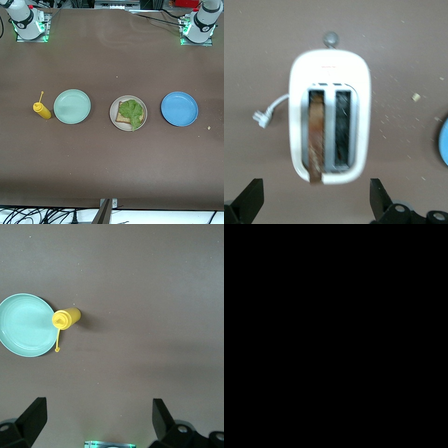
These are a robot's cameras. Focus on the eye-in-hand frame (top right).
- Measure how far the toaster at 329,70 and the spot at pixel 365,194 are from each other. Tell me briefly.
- Around 37.9 cm.
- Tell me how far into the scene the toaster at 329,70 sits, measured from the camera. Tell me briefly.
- About 26.7 cm from the camera.
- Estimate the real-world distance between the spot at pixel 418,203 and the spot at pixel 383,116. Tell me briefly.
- About 27.8 cm, straight-line.
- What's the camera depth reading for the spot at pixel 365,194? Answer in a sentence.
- It's roughly 49.5 cm from the lens.
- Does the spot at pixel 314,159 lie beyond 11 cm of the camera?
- yes
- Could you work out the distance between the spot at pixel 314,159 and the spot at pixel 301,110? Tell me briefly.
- Just about 9.1 cm.
